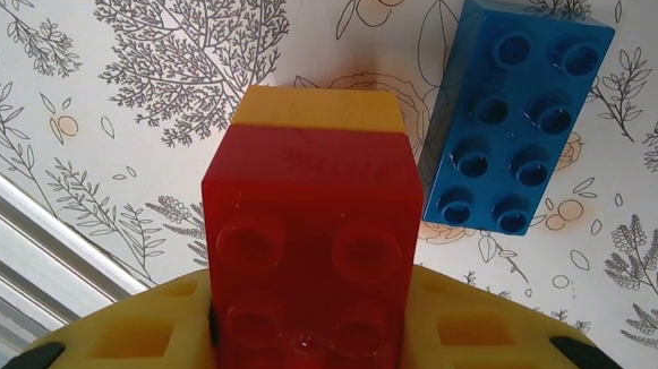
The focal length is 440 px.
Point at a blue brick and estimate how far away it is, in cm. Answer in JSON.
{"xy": [511, 132], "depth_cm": 11.6}
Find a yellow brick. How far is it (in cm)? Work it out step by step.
Location: (324, 108)
Edges: (240, 104), (401, 112)
Apparent size = sqrt((401 - 240)^2 + (112 - 104)^2) = 161 px
Actual size ≈ 3.3 cm
Distance = focal length * actual size / apparent size = 440 * 3.3 / 161 = 9.0 cm
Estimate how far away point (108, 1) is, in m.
0.130
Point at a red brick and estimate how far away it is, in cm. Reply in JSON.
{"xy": [313, 246], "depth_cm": 7.0}
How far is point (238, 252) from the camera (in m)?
0.070
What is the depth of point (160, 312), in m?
0.072
